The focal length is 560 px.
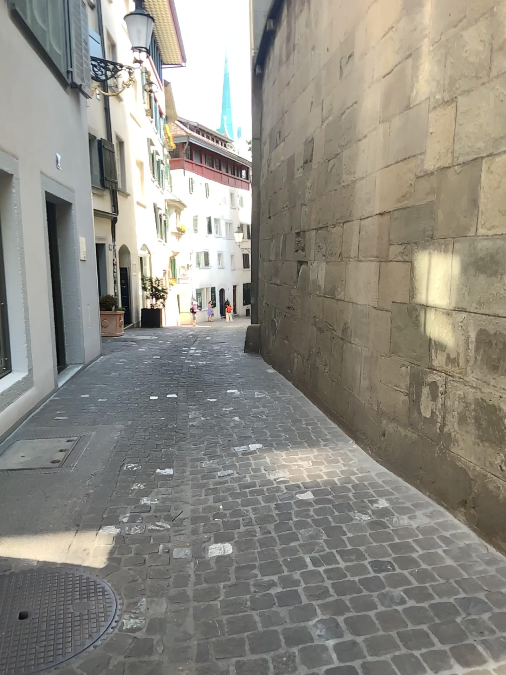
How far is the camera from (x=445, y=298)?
282cm

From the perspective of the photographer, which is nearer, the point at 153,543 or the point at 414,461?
the point at 153,543

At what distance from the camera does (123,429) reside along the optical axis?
14.8ft

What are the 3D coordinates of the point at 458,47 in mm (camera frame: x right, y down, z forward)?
(980, -1380, 2680)

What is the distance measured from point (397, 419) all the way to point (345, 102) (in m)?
2.47

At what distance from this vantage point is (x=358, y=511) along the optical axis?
2891 mm

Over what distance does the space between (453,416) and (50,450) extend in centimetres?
273

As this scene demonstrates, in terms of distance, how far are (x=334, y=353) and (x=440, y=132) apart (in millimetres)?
2079

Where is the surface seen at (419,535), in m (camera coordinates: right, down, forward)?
(0.77, 0.94, 2.62)

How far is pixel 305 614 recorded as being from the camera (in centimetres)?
210

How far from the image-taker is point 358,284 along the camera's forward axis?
3.95 m

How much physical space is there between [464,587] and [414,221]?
1876 mm

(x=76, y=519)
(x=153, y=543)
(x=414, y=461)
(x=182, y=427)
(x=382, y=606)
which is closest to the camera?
(x=382, y=606)

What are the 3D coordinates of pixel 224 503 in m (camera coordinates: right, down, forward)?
(-0.17, 0.93, 3.10)

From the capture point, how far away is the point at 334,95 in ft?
15.1

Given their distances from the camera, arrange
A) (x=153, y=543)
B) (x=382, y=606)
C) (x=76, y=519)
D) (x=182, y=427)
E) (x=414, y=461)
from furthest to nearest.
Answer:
(x=182, y=427) → (x=414, y=461) → (x=76, y=519) → (x=153, y=543) → (x=382, y=606)

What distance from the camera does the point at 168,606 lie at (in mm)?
2203

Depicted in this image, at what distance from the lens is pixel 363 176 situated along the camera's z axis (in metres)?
3.84

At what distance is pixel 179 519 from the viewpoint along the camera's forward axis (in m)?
2.93

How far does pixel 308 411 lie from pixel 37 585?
2922mm

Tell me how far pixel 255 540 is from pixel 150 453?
58.4 inches

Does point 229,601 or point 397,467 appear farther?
point 397,467

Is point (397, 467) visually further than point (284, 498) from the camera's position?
Yes
